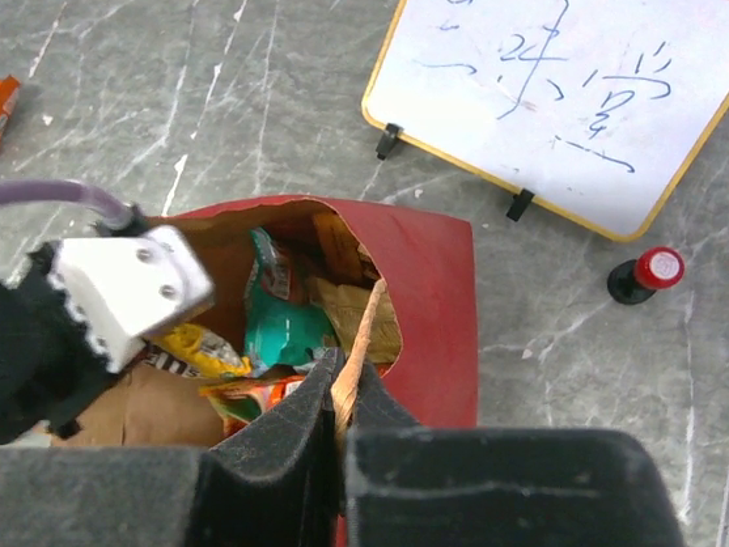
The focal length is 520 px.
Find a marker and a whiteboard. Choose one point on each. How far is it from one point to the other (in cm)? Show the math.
Marker: pixel (645, 274), depth ≈ 43.0 cm
Whiteboard: pixel (567, 89), depth ≈ 45.9 cm
Offset across the image ≈ 17.6 cm
Depth offset = 45.9 - 43.0 = 2.9 cm
Distance = √(offset across the image² + depth offset²) = √(17.6² + 2.9²) = 17.8 cm
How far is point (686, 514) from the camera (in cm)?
45.3
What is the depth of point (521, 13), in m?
0.452
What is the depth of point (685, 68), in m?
0.428
